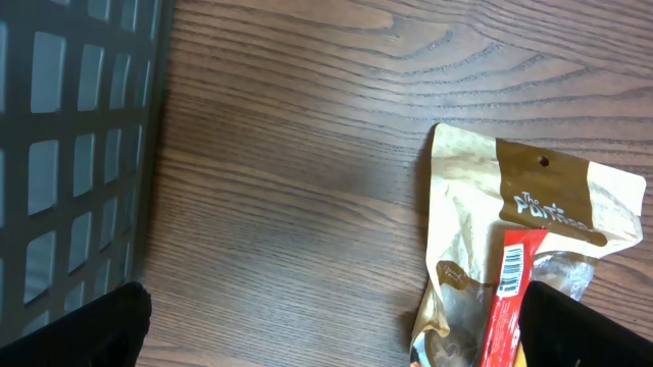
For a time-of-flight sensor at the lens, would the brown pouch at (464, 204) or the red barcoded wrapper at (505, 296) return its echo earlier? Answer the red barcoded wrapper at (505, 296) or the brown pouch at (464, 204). the red barcoded wrapper
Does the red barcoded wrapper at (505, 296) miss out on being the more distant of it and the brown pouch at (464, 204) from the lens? yes
